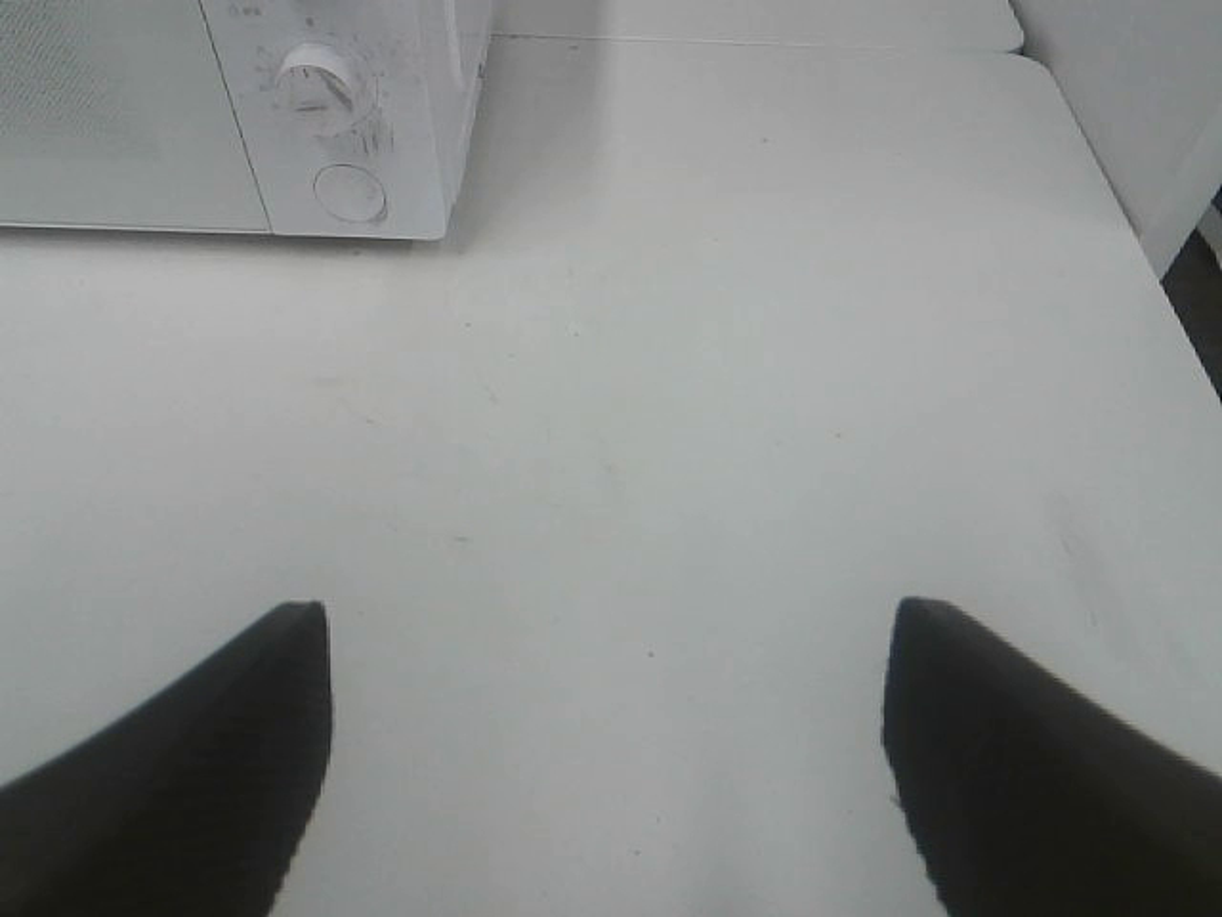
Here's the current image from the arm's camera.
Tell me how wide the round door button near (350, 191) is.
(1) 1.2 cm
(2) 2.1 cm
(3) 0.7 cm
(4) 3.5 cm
(4)
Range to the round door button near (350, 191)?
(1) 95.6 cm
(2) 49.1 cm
(2)
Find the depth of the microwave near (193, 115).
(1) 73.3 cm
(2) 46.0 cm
(2)
